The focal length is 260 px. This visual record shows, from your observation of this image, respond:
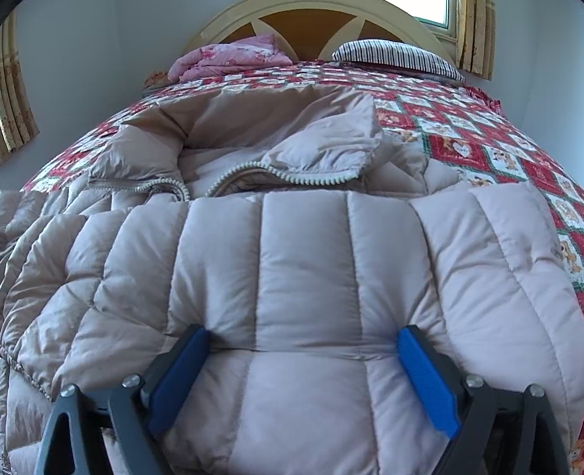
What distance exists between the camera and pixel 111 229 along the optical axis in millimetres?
135

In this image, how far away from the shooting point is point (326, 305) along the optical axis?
10.2 centimetres

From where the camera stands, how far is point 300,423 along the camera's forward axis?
6.9 centimetres

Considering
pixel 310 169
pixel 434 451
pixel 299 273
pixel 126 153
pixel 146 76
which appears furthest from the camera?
pixel 146 76

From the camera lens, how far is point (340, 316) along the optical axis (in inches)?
3.92

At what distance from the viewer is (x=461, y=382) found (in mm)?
58

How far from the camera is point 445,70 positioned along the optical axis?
839 millimetres

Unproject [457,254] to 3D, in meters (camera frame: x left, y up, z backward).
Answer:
(-0.081, -0.007, -0.107)

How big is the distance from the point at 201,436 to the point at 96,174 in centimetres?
22.1

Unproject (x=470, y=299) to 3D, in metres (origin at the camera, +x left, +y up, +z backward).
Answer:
(-0.081, -0.026, -0.092)

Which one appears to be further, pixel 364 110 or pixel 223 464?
pixel 364 110

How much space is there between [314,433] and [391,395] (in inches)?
1.26

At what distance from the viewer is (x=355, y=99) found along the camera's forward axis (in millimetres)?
228

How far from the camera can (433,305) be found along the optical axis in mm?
100

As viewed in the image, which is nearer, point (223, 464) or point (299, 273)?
point (223, 464)

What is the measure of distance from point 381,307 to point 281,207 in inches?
2.77

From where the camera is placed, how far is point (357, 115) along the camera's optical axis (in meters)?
0.203

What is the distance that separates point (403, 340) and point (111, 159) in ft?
0.824

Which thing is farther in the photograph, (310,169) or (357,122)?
(357,122)

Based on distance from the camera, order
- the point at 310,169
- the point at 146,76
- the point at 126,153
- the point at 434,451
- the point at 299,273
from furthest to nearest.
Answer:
1. the point at 146,76
2. the point at 126,153
3. the point at 310,169
4. the point at 299,273
5. the point at 434,451

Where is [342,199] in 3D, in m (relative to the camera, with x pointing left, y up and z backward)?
(-0.027, 0.021, -0.135)

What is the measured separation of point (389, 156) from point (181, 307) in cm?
19.0
